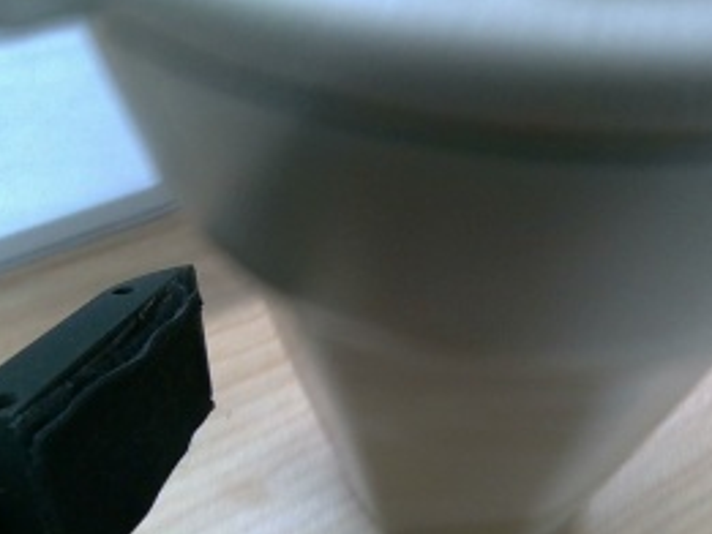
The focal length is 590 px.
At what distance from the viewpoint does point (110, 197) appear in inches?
8.64

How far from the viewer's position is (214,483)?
0.17 meters

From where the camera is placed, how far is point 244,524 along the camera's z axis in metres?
0.16

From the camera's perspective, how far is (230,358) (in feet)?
0.62

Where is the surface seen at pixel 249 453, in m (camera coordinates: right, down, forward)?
(-0.029, 0.052, 0.169)

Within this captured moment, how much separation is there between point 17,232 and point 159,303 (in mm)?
151

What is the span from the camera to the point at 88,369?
71mm

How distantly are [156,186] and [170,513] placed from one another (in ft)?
0.37

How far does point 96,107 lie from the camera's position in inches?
9.97

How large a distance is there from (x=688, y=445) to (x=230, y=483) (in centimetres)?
12.9

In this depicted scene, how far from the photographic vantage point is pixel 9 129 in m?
0.25

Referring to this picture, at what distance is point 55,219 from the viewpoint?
0.694 ft

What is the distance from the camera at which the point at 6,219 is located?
0.22 m

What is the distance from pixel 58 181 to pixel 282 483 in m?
0.14

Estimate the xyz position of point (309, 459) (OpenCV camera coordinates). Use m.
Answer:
(-0.012, 0.053, 0.166)

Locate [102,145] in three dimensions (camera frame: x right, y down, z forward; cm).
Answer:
(-9.4, -4.6, 23.8)
